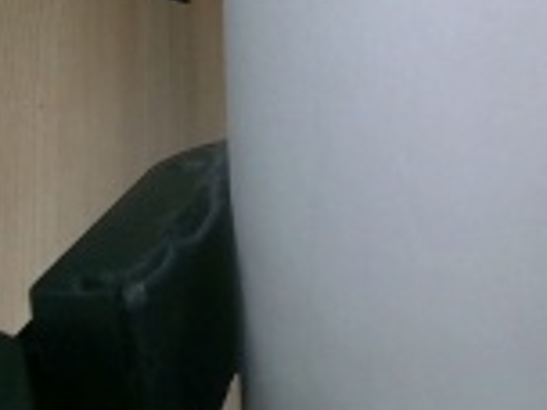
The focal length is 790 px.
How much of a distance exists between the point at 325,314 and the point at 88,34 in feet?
0.71

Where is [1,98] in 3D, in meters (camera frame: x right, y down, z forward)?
(-0.082, -0.034, 0.267)

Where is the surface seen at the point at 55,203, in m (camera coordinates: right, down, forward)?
(-0.059, -0.001, 0.243)

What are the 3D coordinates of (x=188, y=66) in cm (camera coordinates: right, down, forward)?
(-2.5, -4.3, 25.1)

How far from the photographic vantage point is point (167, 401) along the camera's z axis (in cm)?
7.6

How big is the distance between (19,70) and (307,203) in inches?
8.61

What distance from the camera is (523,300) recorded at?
0.206ft

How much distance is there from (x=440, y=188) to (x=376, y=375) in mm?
17

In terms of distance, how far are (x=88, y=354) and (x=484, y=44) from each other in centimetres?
4.2

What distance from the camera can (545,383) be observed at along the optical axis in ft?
0.20

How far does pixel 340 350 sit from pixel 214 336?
0.02 m

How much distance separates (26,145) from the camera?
10.08 inches

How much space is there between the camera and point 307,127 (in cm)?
7.2

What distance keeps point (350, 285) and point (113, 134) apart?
188mm

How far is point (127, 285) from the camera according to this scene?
0.07m

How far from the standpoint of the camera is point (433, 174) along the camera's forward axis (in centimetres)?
6.5

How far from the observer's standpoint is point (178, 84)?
249 mm

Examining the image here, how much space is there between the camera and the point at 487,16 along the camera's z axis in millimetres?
63
